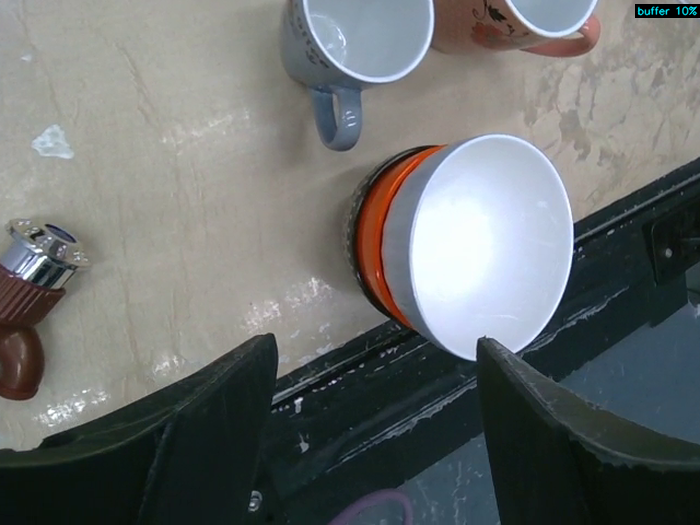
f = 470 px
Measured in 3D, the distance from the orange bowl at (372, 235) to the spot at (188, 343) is 13.7 centimeters.
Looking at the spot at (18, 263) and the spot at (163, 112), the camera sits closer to the spot at (18, 263).
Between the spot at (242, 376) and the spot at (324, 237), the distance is 21.3 centimeters.
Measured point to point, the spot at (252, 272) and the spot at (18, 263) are 11.9 centimeters apart.
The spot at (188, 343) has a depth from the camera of 30.2 centimeters.
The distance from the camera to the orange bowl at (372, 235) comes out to 25.3 centimeters.
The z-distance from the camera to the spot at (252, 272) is 31.0 centimeters.
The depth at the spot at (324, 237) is 32.5 centimeters.
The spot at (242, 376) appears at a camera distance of 11.7 centimeters.
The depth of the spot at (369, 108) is 32.2 centimeters.
